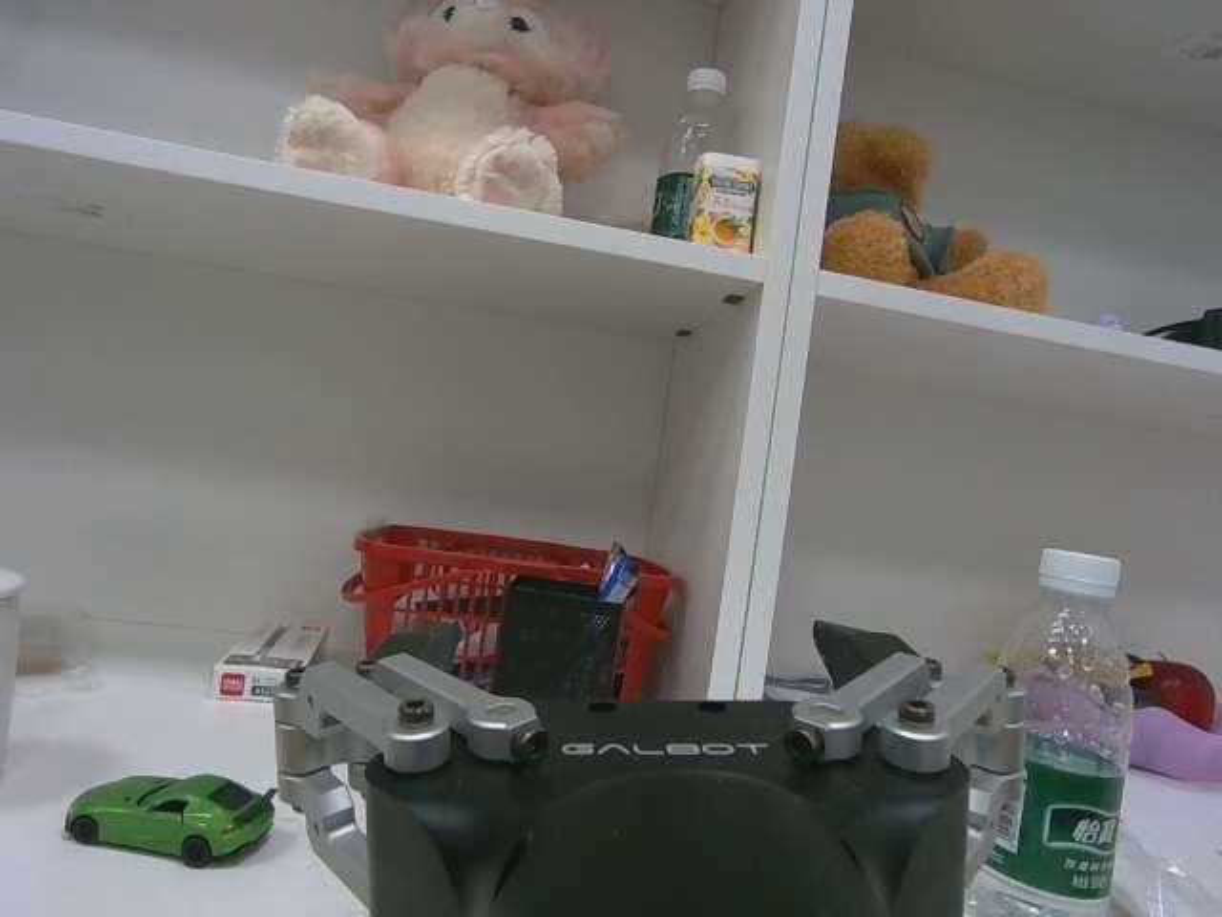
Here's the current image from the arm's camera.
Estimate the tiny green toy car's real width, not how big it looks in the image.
I'd put it at 3.3cm.
